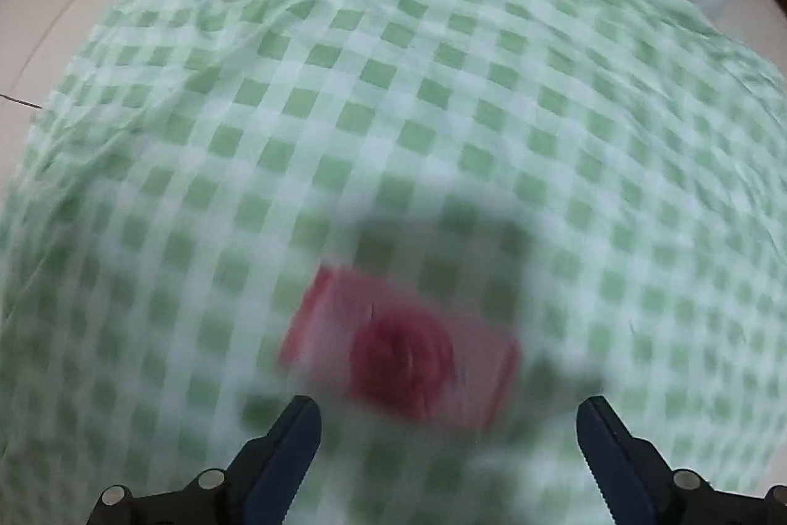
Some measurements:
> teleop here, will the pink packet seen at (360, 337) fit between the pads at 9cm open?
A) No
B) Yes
B)
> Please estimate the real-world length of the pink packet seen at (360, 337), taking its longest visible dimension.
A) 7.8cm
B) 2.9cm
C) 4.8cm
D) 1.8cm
A)
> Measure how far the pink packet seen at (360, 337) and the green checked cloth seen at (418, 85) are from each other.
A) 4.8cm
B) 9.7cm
B)
